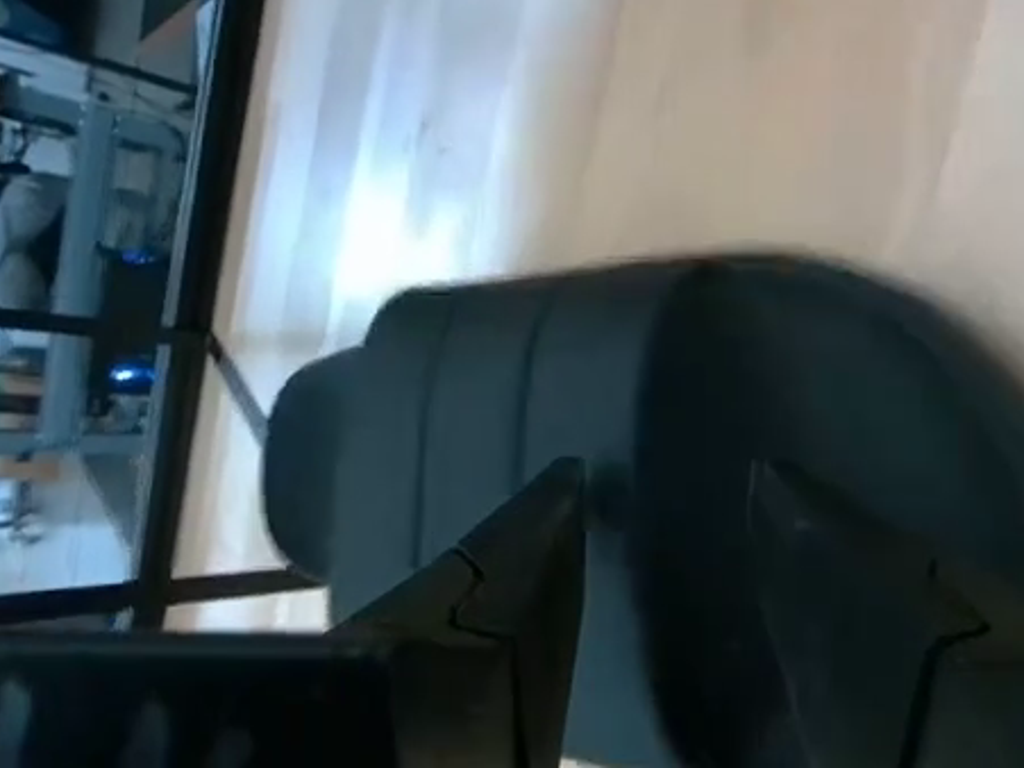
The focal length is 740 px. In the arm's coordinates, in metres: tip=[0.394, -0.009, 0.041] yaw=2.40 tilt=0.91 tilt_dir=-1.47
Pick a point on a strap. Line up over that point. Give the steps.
Strap: at (668, 437)
Spot straight below the gripper: (651, 495)
Gap right in the image ≈ 0.002 m
Gap up in the image ≈ 0.008 m
Image right, in the arm's axes = (cos(yaw), sin(yaw)) = (cos(2.40), sin(2.40)) = (-0.737, 0.675)
Image up, in the arm's axes = (-sin(yaw), cos(yaw)) = (-0.675, -0.737)
Move = gap right · image right + gap up · image up = 0.002 · (-0.737, 0.675) + 0.008 · (-0.675, -0.737) = (-0.007, -0.005) m
Goal = tip + move = (0.394, -0.009) + (-0.007, -0.005) = (0.387, -0.014) m
Length of the move = √((-0.007)² + (-0.005)²) = 0.009 m
Lined up before the move (within 0.02 m)? 0.009 < 0.02, so yes
